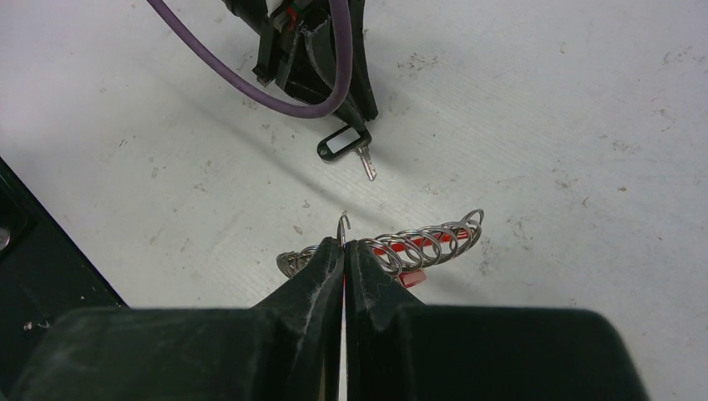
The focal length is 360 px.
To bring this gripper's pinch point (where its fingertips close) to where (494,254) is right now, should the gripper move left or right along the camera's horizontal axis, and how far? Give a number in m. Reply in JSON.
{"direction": "right", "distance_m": 0.116}

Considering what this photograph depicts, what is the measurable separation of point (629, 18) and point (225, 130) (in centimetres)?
38.9

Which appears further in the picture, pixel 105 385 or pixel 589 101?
pixel 589 101

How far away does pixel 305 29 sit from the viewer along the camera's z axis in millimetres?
232

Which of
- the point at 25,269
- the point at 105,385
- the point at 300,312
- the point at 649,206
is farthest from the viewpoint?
the point at 25,269

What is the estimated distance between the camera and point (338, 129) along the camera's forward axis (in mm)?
344

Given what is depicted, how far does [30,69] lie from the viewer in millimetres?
466

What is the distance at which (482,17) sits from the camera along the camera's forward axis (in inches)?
13.62

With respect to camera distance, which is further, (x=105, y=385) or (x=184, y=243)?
(x=184, y=243)

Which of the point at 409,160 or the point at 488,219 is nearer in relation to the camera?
the point at 488,219

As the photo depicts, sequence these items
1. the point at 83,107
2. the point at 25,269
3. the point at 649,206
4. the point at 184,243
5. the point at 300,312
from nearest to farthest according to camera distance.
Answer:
the point at 300,312, the point at 649,206, the point at 184,243, the point at 25,269, the point at 83,107

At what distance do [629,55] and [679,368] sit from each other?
0.246 meters

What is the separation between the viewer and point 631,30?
0.312 m

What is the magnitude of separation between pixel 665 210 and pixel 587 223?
0.055 metres

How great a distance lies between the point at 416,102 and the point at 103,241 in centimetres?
34.3

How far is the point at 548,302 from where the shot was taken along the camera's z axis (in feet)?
0.880

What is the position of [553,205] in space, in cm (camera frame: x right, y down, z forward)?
(16.0, 0.5, 28.6)

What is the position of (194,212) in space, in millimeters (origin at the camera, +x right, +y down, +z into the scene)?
(-154, 13, 354)

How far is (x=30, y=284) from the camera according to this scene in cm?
36.9

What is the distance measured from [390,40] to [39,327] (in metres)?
0.443

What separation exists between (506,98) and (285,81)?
0.192 meters

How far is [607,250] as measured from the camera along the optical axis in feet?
0.884

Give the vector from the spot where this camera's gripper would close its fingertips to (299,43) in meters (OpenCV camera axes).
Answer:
(-0.033, -0.126, 0.099)

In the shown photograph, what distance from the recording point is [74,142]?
1.357 ft

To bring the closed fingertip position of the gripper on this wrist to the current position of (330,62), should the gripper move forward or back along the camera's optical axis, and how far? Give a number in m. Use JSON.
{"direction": "forward", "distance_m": 0.112}

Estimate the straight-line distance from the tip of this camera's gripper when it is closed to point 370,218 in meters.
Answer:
0.166

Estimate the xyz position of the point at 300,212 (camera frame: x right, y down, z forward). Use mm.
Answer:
(-46, 12, 330)
